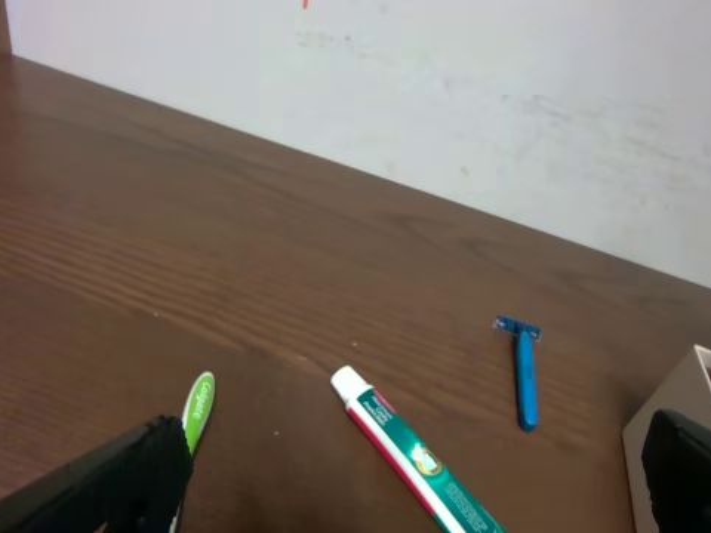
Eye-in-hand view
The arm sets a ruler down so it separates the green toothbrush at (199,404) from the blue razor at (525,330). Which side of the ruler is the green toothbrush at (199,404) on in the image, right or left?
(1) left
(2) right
(1)
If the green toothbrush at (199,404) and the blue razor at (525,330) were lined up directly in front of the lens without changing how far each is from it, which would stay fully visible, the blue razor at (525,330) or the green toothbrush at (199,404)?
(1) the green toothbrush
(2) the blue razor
(1)
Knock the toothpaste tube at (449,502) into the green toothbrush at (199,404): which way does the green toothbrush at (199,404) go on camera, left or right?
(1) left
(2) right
(1)
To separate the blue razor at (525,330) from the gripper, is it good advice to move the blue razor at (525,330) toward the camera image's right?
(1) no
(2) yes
(2)
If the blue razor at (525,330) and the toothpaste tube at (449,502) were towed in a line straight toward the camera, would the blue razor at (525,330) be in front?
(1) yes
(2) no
(2)
